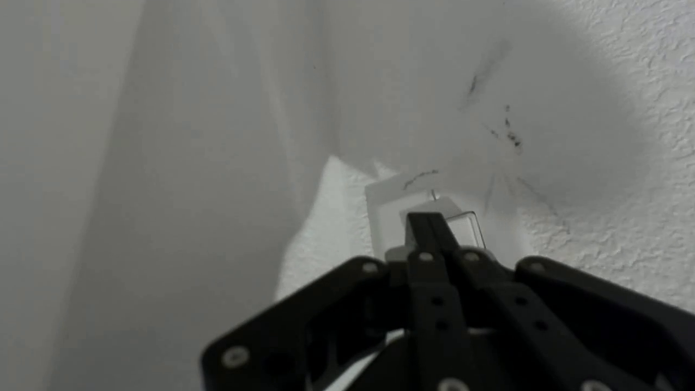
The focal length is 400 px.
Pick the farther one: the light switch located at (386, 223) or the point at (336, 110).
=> The point at (336, 110).
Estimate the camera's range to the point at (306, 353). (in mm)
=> 93 mm.
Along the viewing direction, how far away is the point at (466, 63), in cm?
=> 23.3 cm.
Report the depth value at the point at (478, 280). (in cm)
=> 11.3 cm.
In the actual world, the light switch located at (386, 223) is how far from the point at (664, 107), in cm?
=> 13.4 cm.
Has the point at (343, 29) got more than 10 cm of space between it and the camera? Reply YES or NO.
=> YES.
